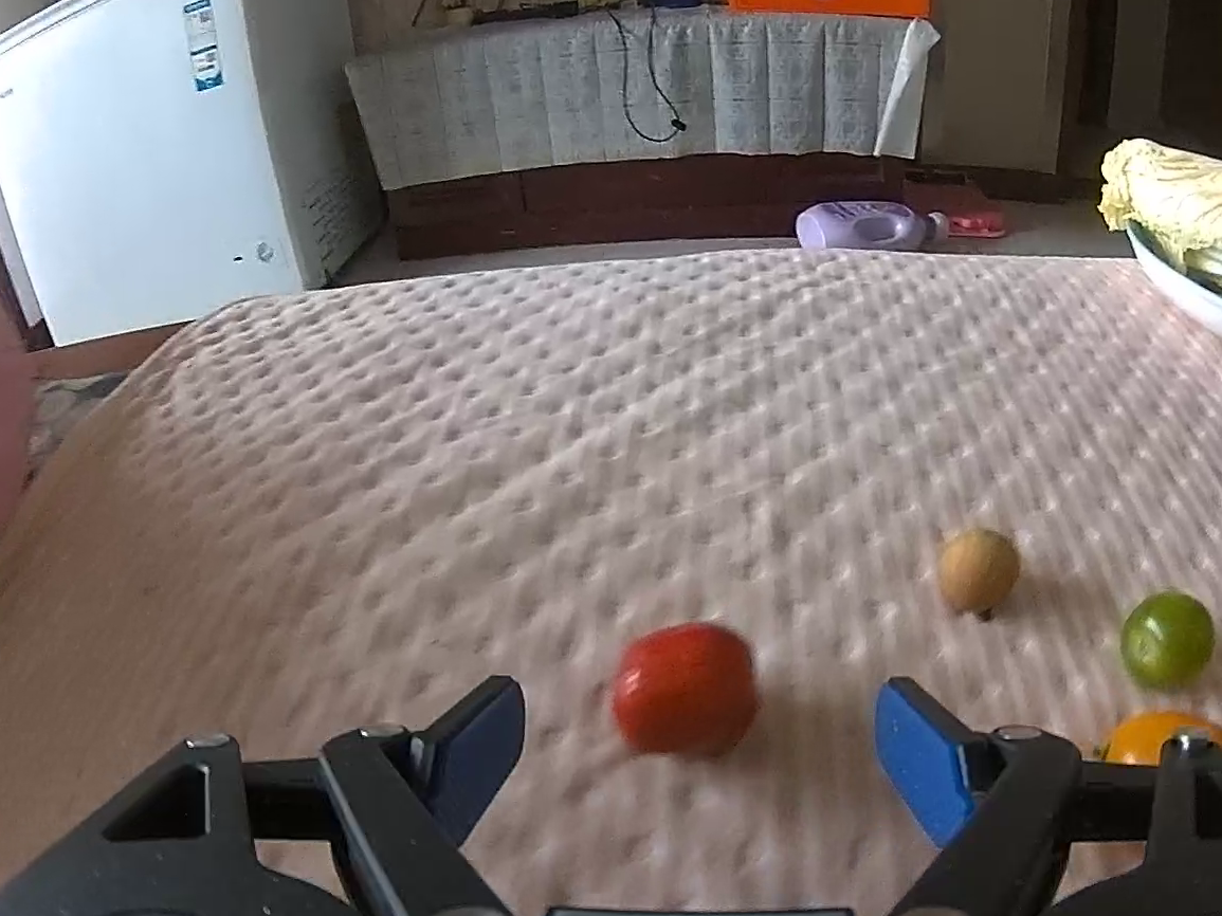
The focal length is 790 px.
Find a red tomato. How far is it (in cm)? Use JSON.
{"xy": [685, 689], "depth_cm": 17.5}
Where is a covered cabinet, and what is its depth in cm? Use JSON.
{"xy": [639, 92], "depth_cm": 143.9}
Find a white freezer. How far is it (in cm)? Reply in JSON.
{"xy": [163, 164], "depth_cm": 125.8}
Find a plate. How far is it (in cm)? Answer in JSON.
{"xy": [1211, 312], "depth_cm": 32.0}
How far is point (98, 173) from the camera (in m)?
1.237
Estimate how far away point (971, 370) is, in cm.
32.3
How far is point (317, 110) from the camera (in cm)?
144.4
